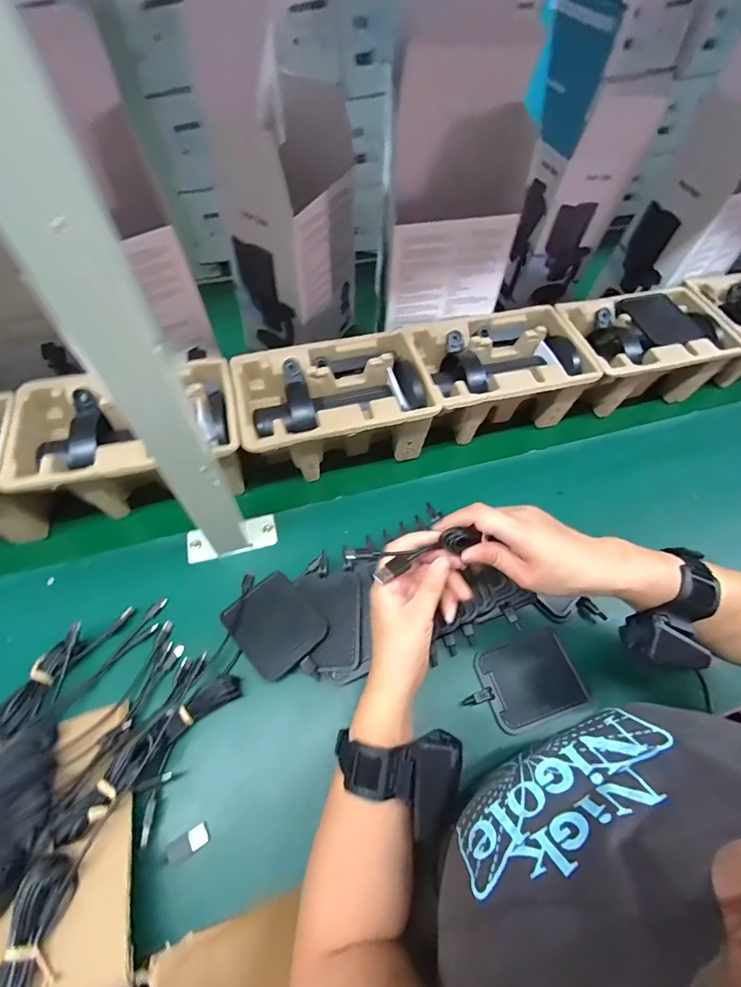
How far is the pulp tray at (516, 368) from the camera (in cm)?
57.9
